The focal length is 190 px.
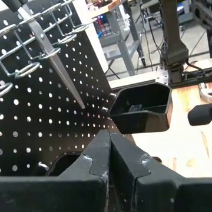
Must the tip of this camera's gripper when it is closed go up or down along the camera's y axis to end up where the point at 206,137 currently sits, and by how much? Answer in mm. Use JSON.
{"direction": "down", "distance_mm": 64}

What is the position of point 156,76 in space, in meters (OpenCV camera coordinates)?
(0.225, -0.132, 0.867)

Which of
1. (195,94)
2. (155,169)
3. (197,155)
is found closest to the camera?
(155,169)

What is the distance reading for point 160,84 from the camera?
0.409 meters

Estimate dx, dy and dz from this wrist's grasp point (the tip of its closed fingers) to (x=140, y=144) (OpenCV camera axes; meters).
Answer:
(0.102, 0.098, 0.482)

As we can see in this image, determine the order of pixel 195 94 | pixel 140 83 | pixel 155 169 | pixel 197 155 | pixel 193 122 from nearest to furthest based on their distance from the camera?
pixel 155 169 → pixel 193 122 → pixel 197 155 → pixel 195 94 → pixel 140 83

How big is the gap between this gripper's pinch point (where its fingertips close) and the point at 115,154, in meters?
0.026

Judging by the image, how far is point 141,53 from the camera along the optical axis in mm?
3224

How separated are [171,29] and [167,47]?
57 millimetres

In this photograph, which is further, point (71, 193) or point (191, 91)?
point (191, 91)

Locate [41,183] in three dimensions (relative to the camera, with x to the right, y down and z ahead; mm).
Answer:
(-12, 14, 33)

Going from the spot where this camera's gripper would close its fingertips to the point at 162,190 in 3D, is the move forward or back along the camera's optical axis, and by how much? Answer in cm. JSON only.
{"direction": "back", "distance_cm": 6.5}

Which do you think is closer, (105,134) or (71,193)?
(71,193)

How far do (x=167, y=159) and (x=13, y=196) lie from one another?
0.525 m

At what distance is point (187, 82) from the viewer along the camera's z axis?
716 mm

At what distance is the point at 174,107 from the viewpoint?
671 mm

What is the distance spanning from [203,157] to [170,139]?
0.342ft

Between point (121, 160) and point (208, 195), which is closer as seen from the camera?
point (208, 195)

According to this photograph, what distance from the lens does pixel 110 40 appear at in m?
2.419

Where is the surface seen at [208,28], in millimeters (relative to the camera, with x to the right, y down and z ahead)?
(161, -122, 310)

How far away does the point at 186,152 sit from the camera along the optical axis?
1.665 ft

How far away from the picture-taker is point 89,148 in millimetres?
79

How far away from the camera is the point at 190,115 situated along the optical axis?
0.369 meters

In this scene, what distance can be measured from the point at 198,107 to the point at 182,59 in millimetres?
337

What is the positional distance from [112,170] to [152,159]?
0.026m

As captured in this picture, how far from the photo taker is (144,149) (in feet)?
1.867

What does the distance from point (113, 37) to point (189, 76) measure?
71.85 inches
